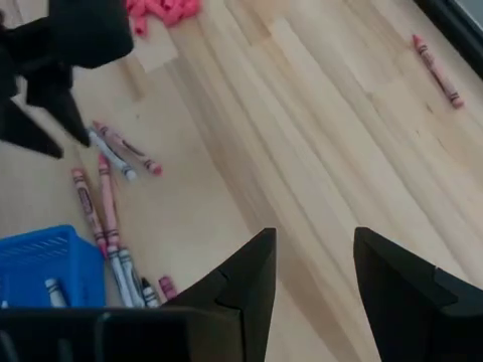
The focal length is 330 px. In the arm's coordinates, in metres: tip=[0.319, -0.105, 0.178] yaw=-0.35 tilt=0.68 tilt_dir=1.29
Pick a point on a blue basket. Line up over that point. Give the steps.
Blue basket: pixel (13, 261)
Going straight down, the gripper lands at: (310, 271)
Offset right in the image ≈ -0.249 m
Offset up in the image ≈ 0.005 m
Image right, in the arm's axes = (cos(yaw), sin(yaw)) = (cos(-0.35), sin(-0.35)) = (0.939, -0.343)
Image up, in the arm's axes = (-sin(yaw), cos(yaw)) = (0.343, 0.939)
Move = offset right × image right + offset up × image up = -0.249 × (0.939, -0.343) + 0.005 × (0.343, 0.939) = (-0.232, 0.090) m
Goal = tip + move = (0.319, -0.105) + (-0.232, 0.090) = (0.087, -0.015) m
Length of the move = √((-0.232)² + 0.090²) = 0.249 m
Lined up before the move (within 0.02 m)? 0.249 ≥ 0.02, so no
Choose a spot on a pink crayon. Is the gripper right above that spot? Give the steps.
Pink crayon: pixel (110, 135)
Going straight down, the gripper lands at: (310, 271)
Offset right in the image ≈ -0.196 m
Offset up in the image ≈ 0.129 m
Image right, in the arm's axes = (cos(yaw), sin(yaw)) = (cos(-0.35), sin(-0.35)) = (0.939, -0.343)
Image up, in the arm's axes = (-sin(yaw), cos(yaw)) = (0.343, 0.939)
Move = offset right × image right + offset up × image up = -0.196 × (0.939, -0.343) + 0.129 × (0.343, 0.939) = (-0.140, 0.188) m
Goal = tip + move = (0.319, -0.105) + (-0.140, 0.188) = (0.179, 0.083) m
Length of the move = √((-0.140)² + 0.188²) = 0.234 m
Lined up (within 0.02 m)? 0.234 ≥ 0.02, so no
